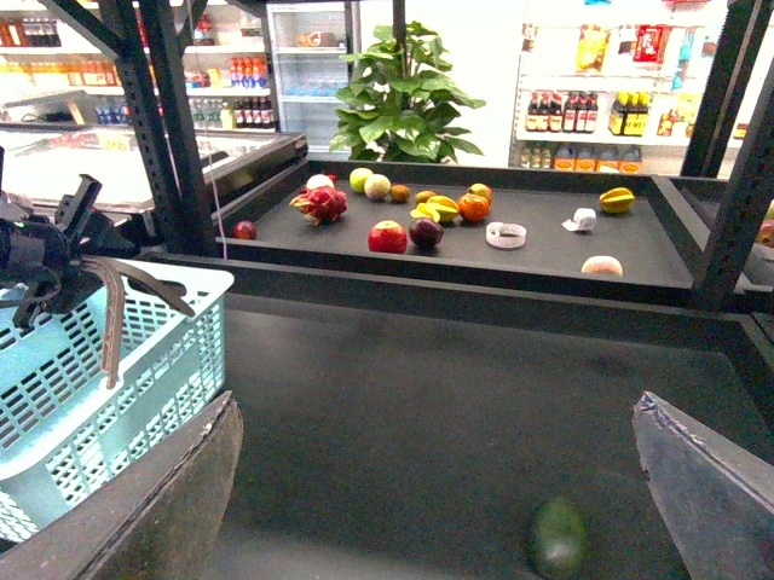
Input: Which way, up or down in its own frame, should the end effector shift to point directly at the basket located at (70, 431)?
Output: Down
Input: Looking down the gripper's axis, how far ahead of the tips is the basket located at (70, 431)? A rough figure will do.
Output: 23 cm
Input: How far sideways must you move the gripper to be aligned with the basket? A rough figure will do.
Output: Left 29 cm
